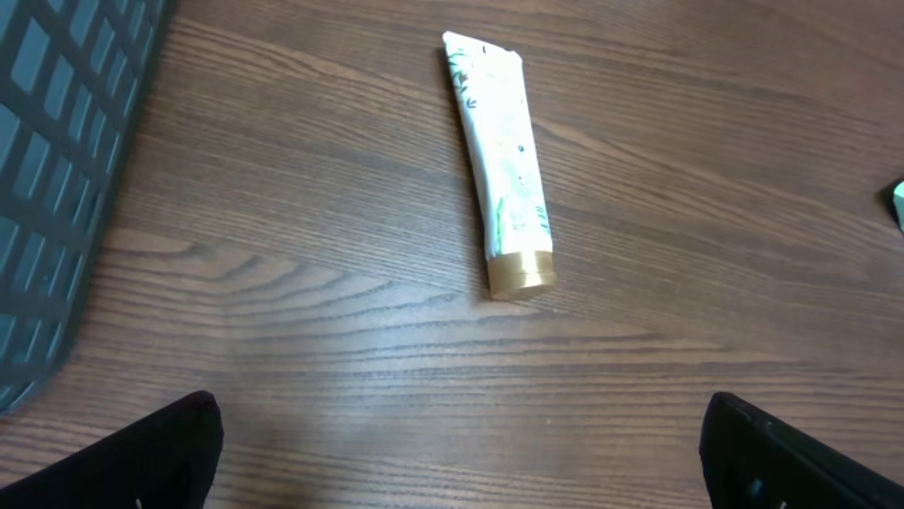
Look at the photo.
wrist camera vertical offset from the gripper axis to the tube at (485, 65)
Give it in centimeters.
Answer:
up by 4.8 centimetres
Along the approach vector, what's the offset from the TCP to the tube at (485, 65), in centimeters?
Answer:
31.5 centimetres
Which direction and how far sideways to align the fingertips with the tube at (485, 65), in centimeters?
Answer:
right by 2.4 centimetres
